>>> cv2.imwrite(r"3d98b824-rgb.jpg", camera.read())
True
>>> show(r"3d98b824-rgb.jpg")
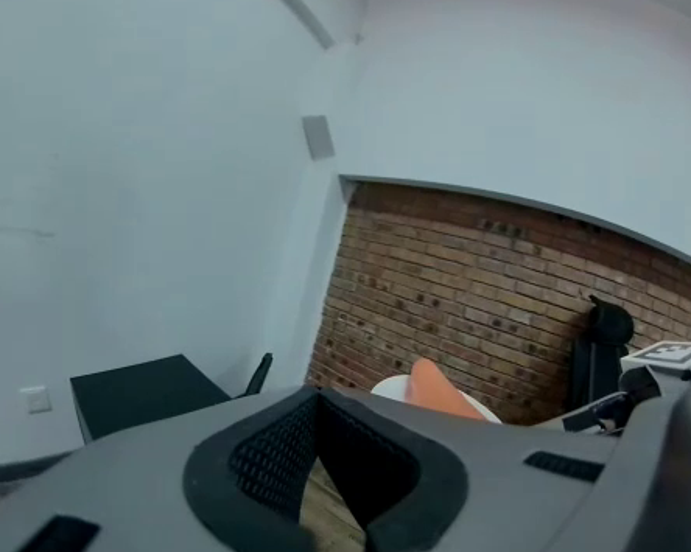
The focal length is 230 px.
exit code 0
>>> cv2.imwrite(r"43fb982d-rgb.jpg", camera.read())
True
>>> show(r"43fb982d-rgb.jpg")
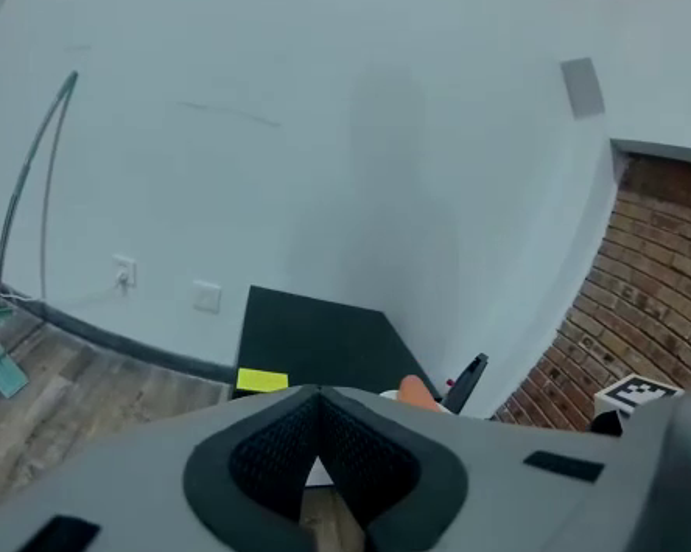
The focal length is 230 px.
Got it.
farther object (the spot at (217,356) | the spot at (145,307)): spot at (217,356)
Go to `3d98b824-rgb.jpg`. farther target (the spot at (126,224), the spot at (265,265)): spot at (265,265)
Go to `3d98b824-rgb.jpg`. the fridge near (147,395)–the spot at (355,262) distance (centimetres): 103.7
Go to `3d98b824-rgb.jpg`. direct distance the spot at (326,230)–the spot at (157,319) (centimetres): 82.0
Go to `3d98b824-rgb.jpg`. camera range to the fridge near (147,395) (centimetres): 47.8
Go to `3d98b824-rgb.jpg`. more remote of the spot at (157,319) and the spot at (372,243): spot at (372,243)
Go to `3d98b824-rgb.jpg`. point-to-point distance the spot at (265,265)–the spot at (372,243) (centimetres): 53.7
